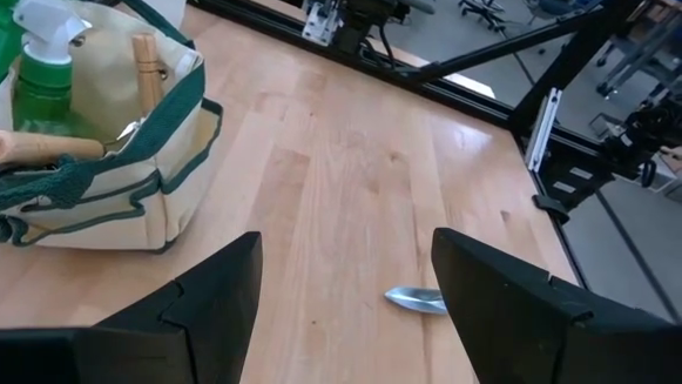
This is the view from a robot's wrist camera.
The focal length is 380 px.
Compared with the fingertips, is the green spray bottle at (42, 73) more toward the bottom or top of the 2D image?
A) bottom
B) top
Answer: B
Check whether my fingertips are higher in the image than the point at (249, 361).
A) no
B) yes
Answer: B
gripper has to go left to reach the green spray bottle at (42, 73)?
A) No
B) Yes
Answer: B
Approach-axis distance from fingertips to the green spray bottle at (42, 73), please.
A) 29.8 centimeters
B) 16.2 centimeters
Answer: B
